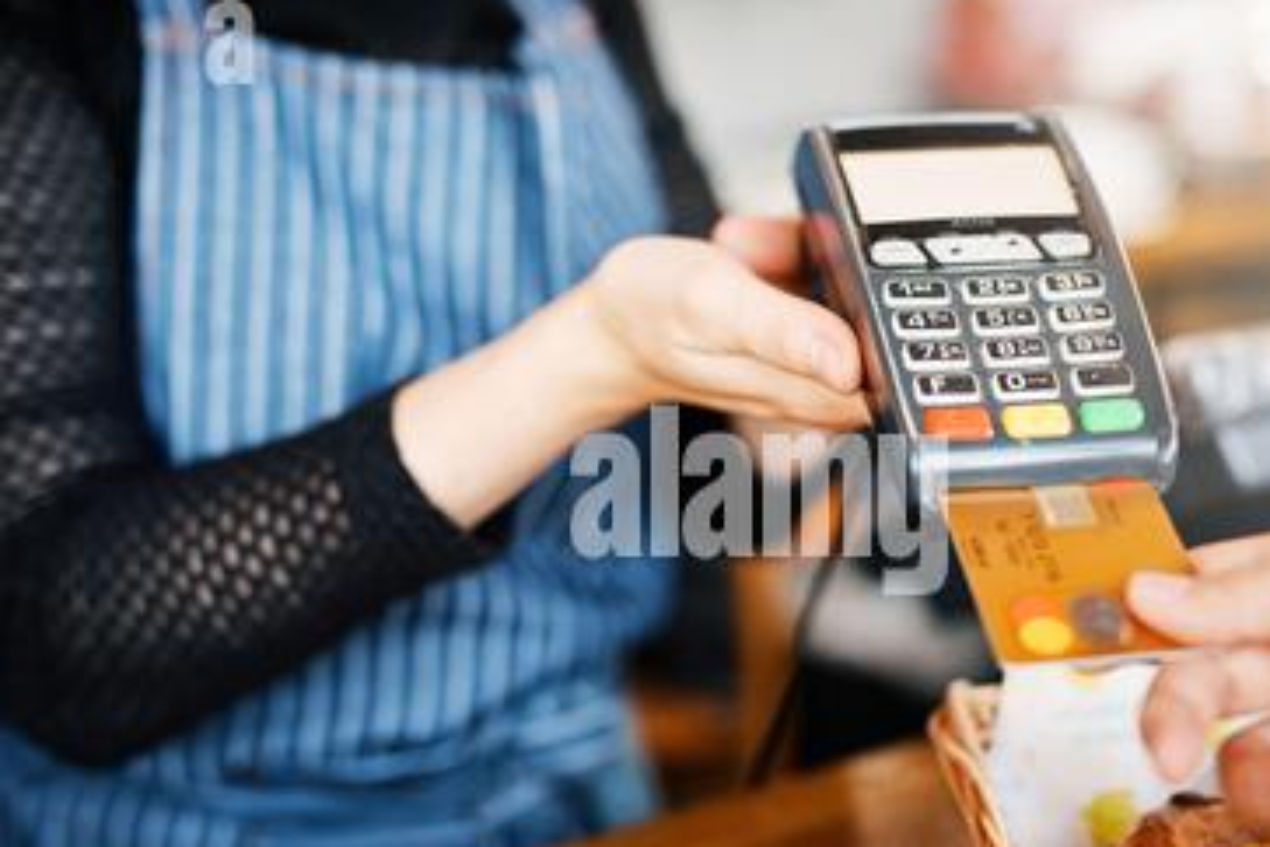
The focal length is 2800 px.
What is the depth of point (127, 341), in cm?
102.4
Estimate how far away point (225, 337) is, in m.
1.033
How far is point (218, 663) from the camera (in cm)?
96.7
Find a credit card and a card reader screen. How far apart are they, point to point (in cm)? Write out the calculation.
Credit card: at (1061, 568), depth ≈ 70.1 cm
Card reader screen: at (956, 183), depth ≈ 80.4 cm
Gap in the image plane ≈ 11.1 cm
Depth gap = 80.4 - 70.1 = 10.3 cm
Distance = √(gap in the image plane² + depth gap²) = √(11.1² + 10.3²) = 15.1 cm
